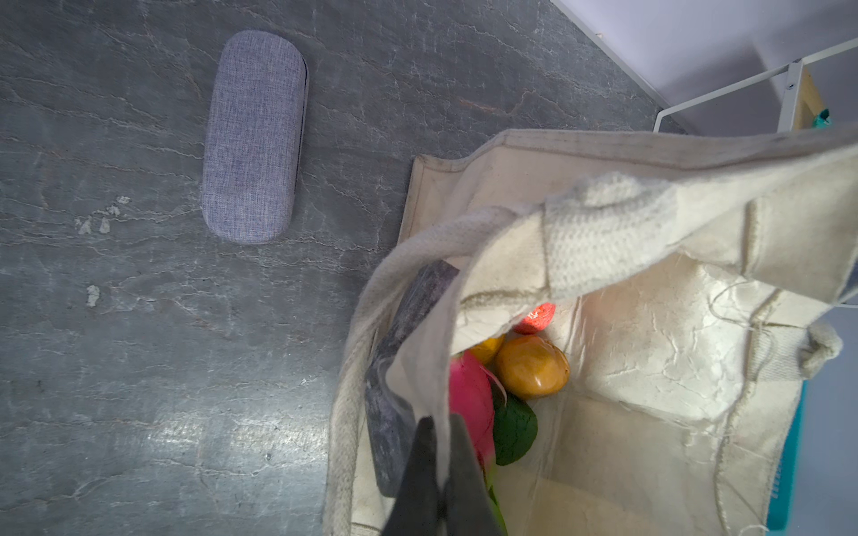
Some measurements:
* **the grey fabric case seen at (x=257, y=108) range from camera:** 23.6cm.
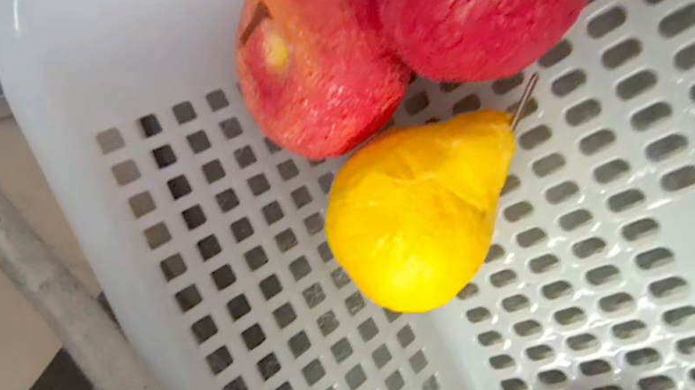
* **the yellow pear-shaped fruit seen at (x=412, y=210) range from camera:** 17.1cm.
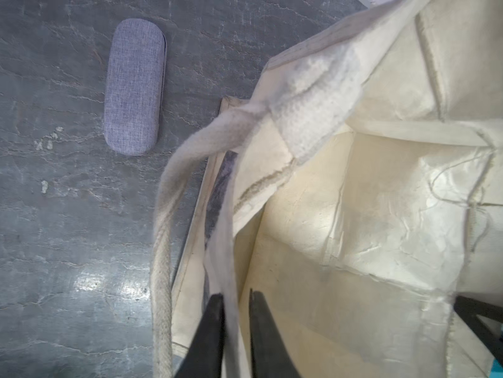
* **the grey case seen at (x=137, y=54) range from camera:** 25.9cm.
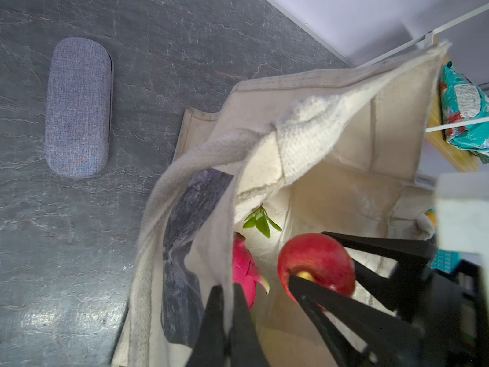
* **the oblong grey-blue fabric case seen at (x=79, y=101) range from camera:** 24.0cm.
